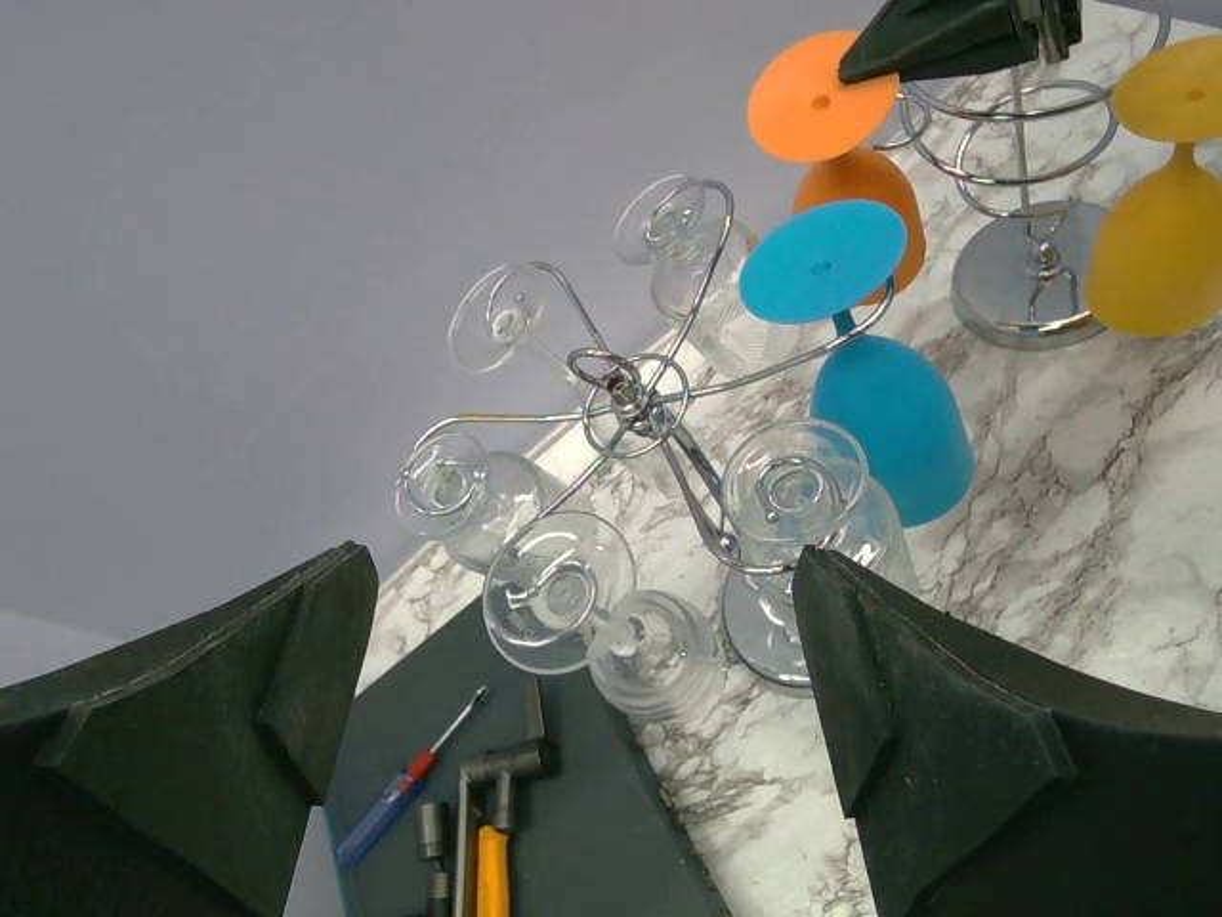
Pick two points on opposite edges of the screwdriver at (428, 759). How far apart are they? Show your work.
Physical size ≈ 19.4 cm
Edge pixels: (339, 863), (488, 691)
Size in pixels = √((488 − 339)² + (863 − 691)²) = 228 px
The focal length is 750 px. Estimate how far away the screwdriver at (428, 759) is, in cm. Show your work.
Distance from the camera = focal length × physical size ÷ size in pixels = 750 × 19.4 ÷ 228 = 63.8 cm
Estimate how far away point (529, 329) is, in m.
0.41
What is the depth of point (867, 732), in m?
0.11
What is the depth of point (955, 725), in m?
0.08
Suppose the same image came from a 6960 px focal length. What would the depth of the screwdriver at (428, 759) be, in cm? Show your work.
Distance from the camera = focal length × physical size ÷ size in pixels = 6960 × 19.4 ÷ 228 = 592.2 cm
